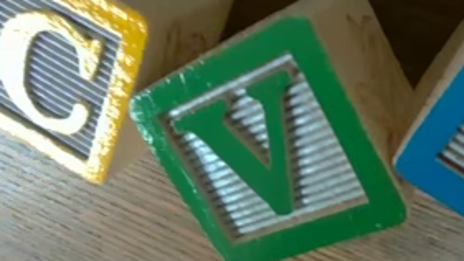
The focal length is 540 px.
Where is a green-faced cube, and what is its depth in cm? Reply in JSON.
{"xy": [269, 124], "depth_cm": 7.0}
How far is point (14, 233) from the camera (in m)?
0.143
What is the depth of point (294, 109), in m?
0.069
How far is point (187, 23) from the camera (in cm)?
8.1
